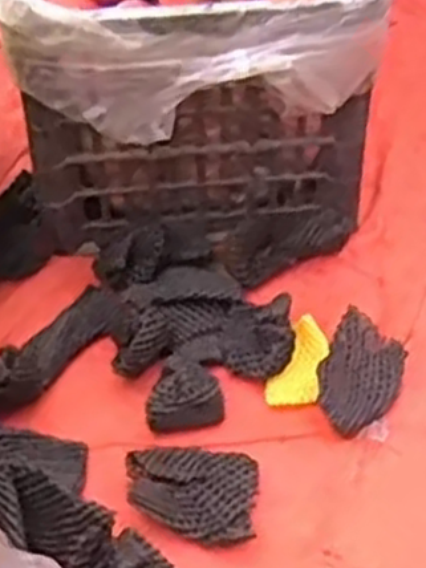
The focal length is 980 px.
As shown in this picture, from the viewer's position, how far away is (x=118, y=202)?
3.378ft

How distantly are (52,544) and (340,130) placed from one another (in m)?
0.48

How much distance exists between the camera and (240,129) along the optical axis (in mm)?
971

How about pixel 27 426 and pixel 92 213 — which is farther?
pixel 92 213

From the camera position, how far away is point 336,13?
2.802 feet

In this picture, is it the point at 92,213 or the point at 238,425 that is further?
the point at 92,213

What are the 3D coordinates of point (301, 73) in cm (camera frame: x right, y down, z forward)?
(8.1, -19.1, 87.8)

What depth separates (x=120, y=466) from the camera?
0.86 meters

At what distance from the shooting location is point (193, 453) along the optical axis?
0.86 m

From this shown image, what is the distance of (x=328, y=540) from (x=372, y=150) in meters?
0.52

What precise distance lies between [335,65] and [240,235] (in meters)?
0.20

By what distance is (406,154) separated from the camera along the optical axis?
116.5 centimetres

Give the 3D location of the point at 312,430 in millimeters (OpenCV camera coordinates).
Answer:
(90, 132, 892)

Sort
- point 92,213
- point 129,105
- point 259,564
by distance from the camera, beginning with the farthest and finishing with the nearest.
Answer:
point 92,213 > point 129,105 > point 259,564

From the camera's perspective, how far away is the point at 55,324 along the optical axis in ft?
3.09

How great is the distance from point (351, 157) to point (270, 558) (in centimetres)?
41.4

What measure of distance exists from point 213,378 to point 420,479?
0.20 meters

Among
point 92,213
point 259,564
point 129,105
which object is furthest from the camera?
point 92,213

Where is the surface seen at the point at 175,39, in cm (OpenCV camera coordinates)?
(-3.3, -21.6, 85.1)

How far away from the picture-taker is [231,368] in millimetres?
937

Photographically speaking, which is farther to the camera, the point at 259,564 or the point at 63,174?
the point at 63,174

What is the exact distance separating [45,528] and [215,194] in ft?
1.32

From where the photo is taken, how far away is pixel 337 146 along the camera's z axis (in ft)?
3.25
